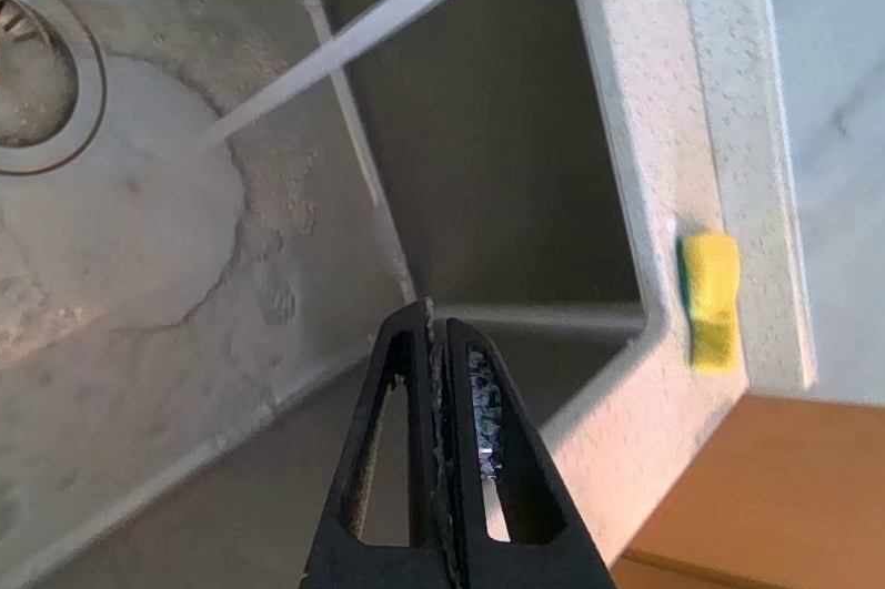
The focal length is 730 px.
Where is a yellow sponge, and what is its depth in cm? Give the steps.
Position in the image: (710, 295)
Edges: (708, 230), (708, 372)
Span in pixels = 372 - 230 = 142 px
True span ~ 10.0 cm
Depth = focal length * true span / span in pixels = 730 * 10.0 / 142 = 51.4 cm
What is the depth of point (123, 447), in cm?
48.7
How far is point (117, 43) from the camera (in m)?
0.489
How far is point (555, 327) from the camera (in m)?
0.538
